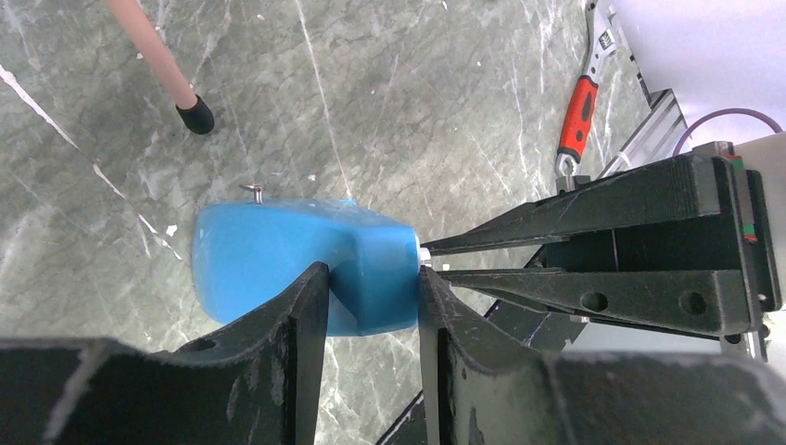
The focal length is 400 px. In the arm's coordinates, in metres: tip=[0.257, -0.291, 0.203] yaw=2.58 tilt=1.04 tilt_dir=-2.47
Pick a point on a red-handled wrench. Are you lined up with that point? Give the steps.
Red-handled wrench: pixel (578, 111)
Where the gripper would land, going straight down: (375, 271)
Gap right in the image ~ 0.360 m
Gap up in the image ~ 0.178 m
Image right, in the arm's axes = (cos(yaw), sin(yaw)) = (cos(2.58), sin(2.58)) = (-0.846, 0.533)
Image up, in the arm's axes = (-sin(yaw), cos(yaw)) = (-0.533, -0.846)
Move = gap right * image right + gap up * image up = 0.360 * (-0.846, 0.533) + 0.178 * (-0.533, -0.846) = (-0.399, 0.041) m
Goal = tip + move = (0.257, -0.291) + (-0.399, 0.041) = (-0.142, -0.250) m
Distance to move = sqrt((-0.399)**2 + 0.041**2) = 0.401 m
Lined up (within 0.02 m)? 0.401 >= 0.02, so no
